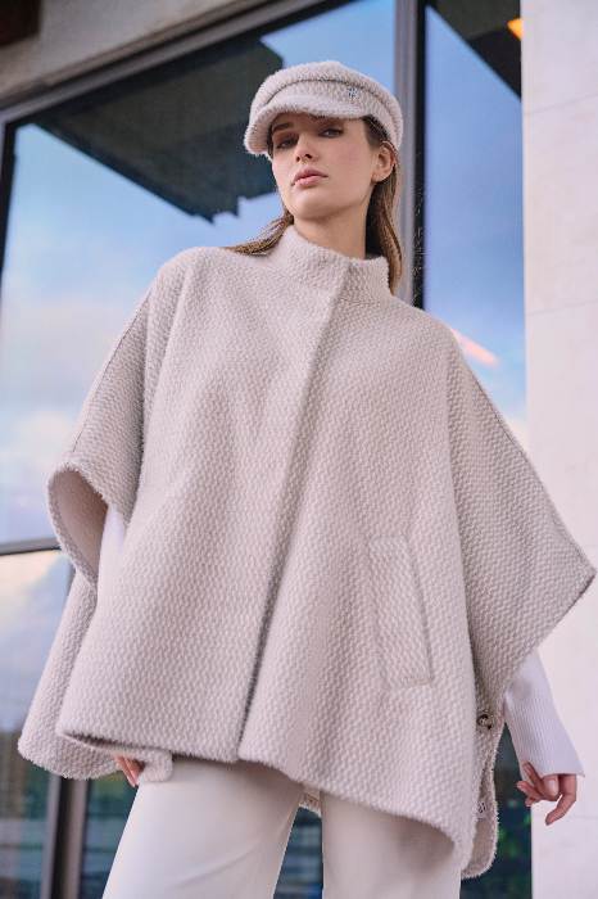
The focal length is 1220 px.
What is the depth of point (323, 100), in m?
1.560
